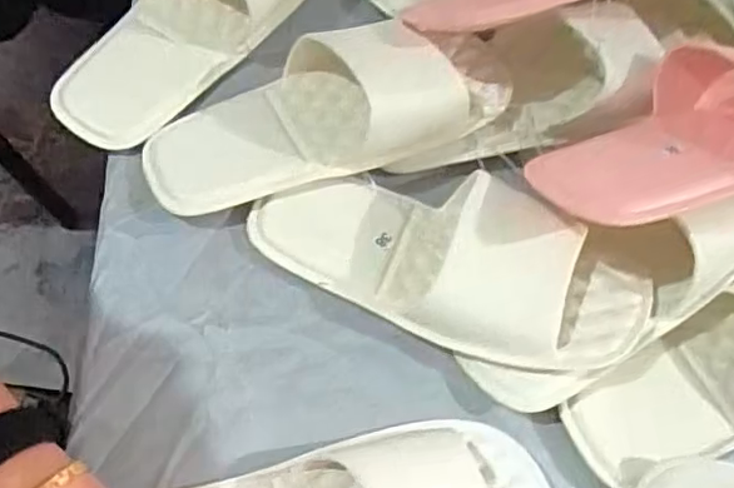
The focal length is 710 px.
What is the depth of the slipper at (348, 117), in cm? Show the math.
Edge pixels: (140, 159), (499, 62)
Physical size across the line of sight ≈ 23.3 cm
Size in the image = √((499 - 140)² + (159 - 62)²) = 372 px
Distance = focal length × physical size / size in the image = 710 × 23.3 / 372 = 44.5 cm
